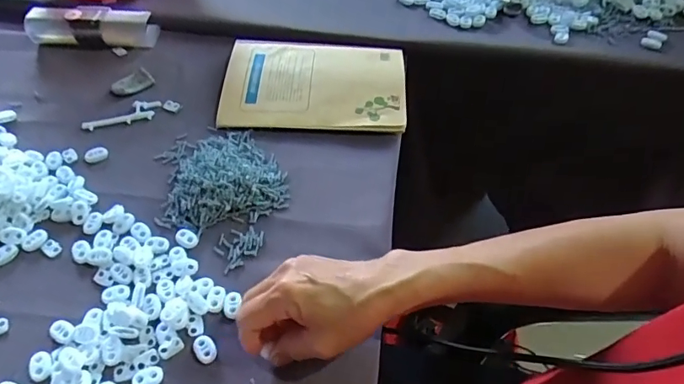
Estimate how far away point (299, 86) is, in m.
0.55
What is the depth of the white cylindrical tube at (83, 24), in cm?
61.3
